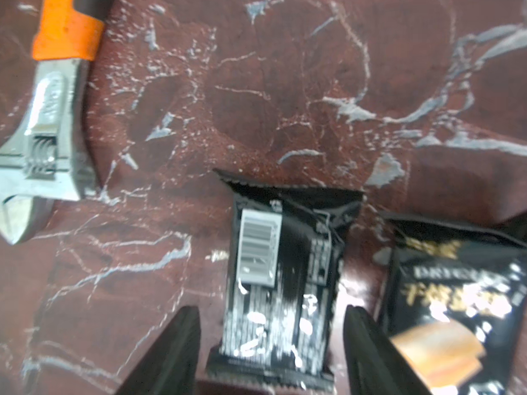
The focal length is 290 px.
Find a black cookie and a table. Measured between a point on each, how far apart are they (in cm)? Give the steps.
Black cookie: at (279, 281), depth ≈ 10.8 cm
Table: at (310, 83), depth ≈ 10.9 cm
Difference across the image ≈ 7.1 cm
Depth difference = 10.9 − 10.8 = 0.1 cm
Straight-line distance = √(difference across the image² + depth difference²) = √(7.1² + 0.1²) = 7.1 cm
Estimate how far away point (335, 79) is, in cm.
10.7
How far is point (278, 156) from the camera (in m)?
0.12
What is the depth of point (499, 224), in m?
0.10
